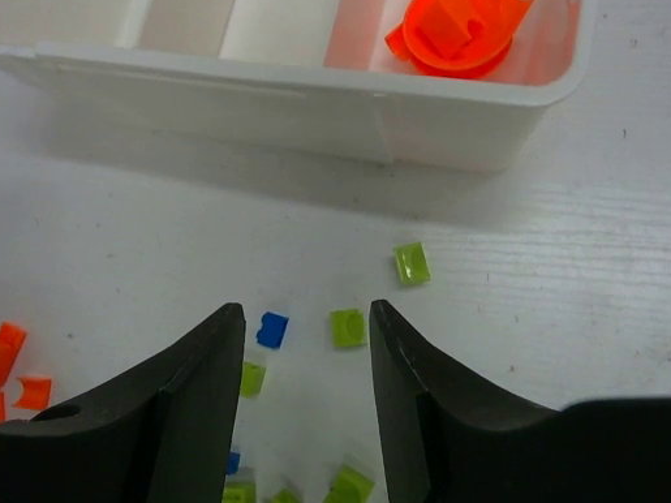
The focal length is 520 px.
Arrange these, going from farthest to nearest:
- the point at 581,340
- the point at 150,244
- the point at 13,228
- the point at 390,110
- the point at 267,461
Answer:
the point at 13,228, the point at 150,244, the point at 267,461, the point at 581,340, the point at 390,110

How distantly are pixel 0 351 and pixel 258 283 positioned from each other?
0.487ft

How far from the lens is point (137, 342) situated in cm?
26.9

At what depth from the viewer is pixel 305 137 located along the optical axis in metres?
0.24

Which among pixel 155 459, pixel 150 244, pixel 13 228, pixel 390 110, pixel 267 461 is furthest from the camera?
pixel 13 228

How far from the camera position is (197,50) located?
26.1 cm

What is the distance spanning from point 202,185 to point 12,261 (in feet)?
0.42

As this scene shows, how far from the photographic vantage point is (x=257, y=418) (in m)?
0.25

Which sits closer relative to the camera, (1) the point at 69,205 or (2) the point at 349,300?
(2) the point at 349,300

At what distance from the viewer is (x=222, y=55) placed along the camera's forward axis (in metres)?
0.28

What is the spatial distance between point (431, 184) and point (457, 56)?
59 mm

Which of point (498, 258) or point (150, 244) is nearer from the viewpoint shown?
point (498, 258)

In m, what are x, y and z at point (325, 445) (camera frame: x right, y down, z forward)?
(-0.005, 0.089, 0.237)

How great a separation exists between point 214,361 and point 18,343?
240 millimetres

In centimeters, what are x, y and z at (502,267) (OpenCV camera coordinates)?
(7.5, 0.7, 23.3)

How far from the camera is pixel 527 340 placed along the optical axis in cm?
22.5

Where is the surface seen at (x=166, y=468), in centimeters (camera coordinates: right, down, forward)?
(-2.4, 3.0, 7.2)

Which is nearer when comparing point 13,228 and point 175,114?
point 175,114

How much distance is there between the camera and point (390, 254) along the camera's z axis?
0.808 ft

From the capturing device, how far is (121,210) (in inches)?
11.29

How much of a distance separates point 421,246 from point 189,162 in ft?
0.45

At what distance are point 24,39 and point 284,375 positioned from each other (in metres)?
0.21

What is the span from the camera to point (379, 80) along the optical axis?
0.16 metres
